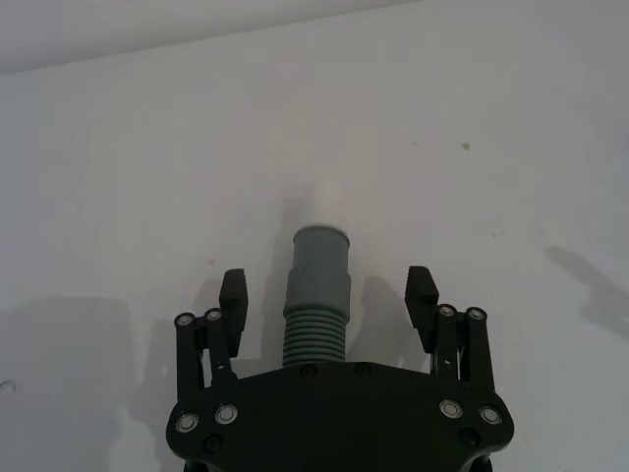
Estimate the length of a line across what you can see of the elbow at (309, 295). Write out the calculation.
Real span: about 2.6 cm
Edges: (286, 295), (349, 297)
Span in pixels = sqrt((349 - 286)^2 + (297 - 295)^2) = 63 px
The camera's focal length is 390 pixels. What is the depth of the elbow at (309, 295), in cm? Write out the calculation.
Depth = focal length * real span / span in pixels = 390 * 2.6 / 63 = 16.1 cm
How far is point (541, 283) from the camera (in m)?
0.196
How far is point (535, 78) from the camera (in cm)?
29.5
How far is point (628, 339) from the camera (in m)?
0.184
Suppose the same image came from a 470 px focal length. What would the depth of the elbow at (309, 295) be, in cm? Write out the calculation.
Depth = focal length * real span / span in pixels = 470 * 2.6 / 63 = 19.4 cm
